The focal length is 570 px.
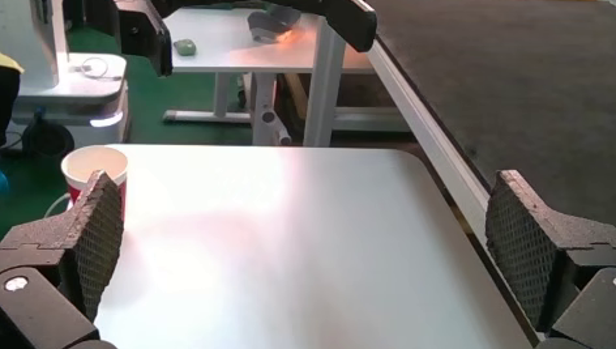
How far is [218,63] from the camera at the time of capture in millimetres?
1349

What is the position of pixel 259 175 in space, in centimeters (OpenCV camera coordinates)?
(-7.9, 0.2, 89.8)

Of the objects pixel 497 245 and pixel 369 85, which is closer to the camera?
pixel 497 245

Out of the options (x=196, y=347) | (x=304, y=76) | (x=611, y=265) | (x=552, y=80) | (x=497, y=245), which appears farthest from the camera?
(x=304, y=76)

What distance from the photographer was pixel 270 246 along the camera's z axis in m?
0.767

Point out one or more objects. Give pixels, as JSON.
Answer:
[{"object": "paper cup", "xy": [94, 167]}]

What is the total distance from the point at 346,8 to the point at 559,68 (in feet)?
1.934

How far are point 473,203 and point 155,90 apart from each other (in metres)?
2.444

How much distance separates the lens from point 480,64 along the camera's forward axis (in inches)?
30.72

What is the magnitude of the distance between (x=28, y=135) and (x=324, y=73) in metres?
1.424

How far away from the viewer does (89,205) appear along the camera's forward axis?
12.6 centimetres

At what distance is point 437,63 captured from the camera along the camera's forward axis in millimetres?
776

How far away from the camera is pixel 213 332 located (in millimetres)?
638

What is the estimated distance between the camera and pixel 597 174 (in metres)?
0.563

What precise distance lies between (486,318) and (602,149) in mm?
233

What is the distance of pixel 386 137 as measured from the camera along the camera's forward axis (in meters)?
1.282

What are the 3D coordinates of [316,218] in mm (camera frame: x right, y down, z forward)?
(11, 63, 820)

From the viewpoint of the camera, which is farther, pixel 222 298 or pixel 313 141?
pixel 313 141
